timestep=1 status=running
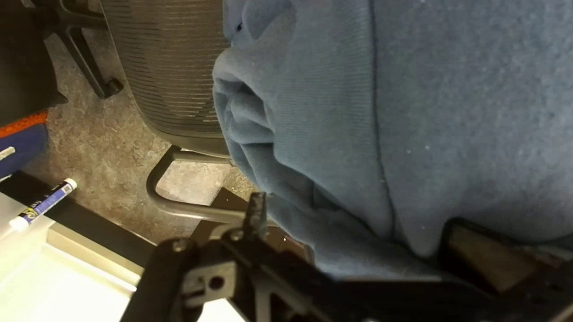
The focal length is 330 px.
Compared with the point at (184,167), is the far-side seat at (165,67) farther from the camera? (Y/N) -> N
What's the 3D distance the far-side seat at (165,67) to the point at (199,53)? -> 10.2 cm
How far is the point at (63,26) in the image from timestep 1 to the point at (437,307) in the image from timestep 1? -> 135.5 cm
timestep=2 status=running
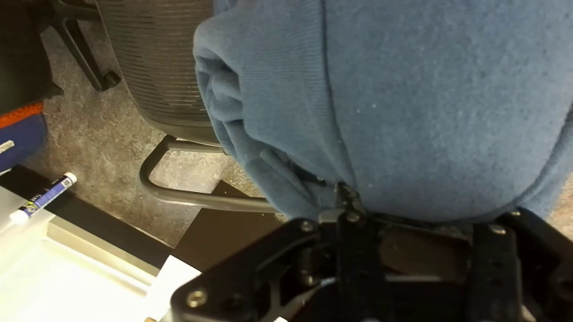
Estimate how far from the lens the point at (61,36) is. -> 113.5 cm
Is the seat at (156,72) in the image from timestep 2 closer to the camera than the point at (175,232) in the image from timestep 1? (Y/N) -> Y
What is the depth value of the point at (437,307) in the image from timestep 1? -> 8.5 cm
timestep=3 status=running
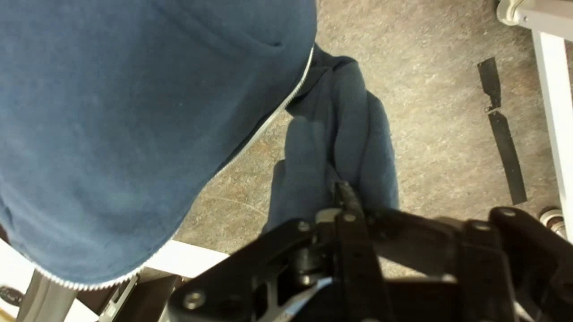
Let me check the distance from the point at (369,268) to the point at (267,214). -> 131.6 cm
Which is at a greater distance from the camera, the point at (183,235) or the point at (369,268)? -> The point at (183,235)
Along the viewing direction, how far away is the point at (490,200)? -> 124.9 cm
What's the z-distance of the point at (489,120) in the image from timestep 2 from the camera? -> 11.0 cm
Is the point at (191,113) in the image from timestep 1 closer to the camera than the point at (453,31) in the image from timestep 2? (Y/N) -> N
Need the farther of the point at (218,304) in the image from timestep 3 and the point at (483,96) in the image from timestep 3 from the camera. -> The point at (483,96) in the image from timestep 3
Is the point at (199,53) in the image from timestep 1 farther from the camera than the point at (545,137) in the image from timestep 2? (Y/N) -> Y
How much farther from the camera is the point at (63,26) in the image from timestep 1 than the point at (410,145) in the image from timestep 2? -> 96.4 cm
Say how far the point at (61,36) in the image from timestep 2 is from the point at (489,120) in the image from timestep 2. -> 139.7 cm
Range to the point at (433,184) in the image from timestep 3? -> 123.9 cm
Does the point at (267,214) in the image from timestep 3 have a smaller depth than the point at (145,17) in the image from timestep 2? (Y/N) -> N
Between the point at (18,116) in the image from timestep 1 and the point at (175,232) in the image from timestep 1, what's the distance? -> 110.6 cm
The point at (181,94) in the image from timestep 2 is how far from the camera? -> 76.4 cm
